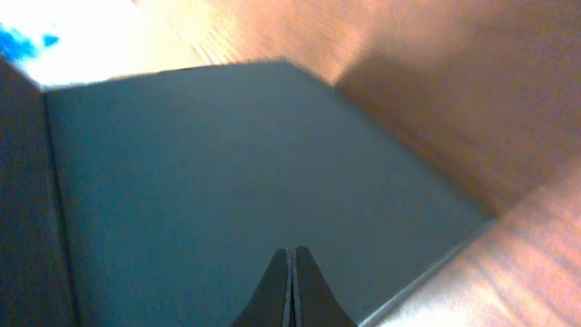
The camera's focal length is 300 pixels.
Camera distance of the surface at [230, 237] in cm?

About 16.4 cm

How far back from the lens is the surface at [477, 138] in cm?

About 23.2 cm

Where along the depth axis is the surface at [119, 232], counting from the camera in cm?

About 15.6 cm

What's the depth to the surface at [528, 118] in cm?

About 21.2 cm

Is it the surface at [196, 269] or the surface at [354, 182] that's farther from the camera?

The surface at [354, 182]

